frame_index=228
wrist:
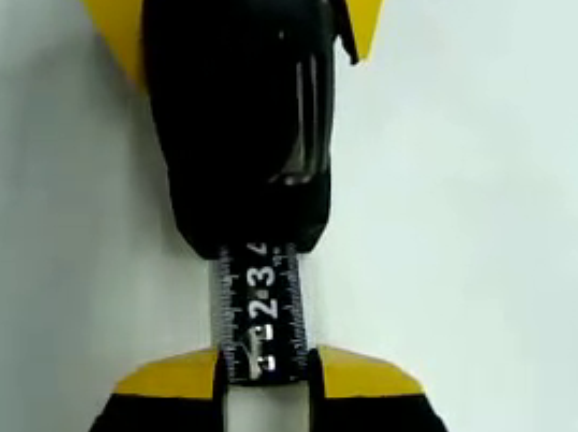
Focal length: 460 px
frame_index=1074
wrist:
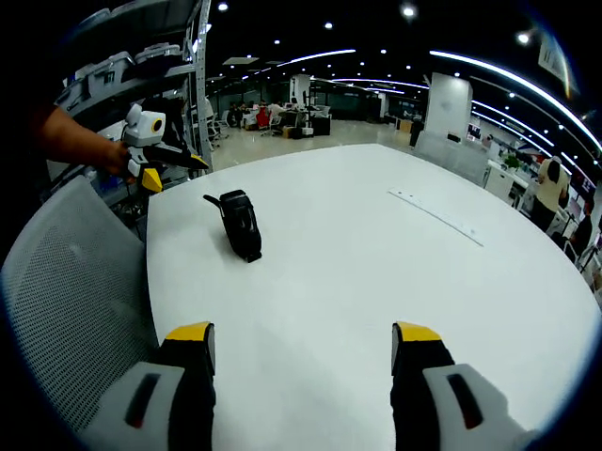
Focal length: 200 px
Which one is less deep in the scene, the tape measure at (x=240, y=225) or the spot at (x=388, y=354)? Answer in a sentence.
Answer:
Out of the tape measure at (x=240, y=225) and the spot at (x=388, y=354), closest to the camera is the spot at (x=388, y=354).
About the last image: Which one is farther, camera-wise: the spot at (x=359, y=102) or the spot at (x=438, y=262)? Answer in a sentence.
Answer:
Of the spot at (x=359, y=102) and the spot at (x=438, y=262), the camera is farther from the spot at (x=359, y=102).
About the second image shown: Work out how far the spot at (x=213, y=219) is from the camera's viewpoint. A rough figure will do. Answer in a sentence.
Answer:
The spot at (x=213, y=219) is at a depth of 38 centimetres.
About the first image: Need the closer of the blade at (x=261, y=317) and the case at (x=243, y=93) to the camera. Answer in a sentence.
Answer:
Of the two, the blade at (x=261, y=317) and the case at (x=243, y=93), the one nearest the camera is the case.
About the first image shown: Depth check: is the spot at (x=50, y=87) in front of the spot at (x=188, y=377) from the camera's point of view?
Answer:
No.
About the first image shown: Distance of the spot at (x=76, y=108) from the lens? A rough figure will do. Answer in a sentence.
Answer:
The spot at (x=76, y=108) lies at roughly 17 centimetres from the camera.
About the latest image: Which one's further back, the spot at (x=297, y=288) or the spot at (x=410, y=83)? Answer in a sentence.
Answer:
Of the pair the spot at (x=297, y=288) and the spot at (x=410, y=83), the one farther out is the spot at (x=410, y=83).
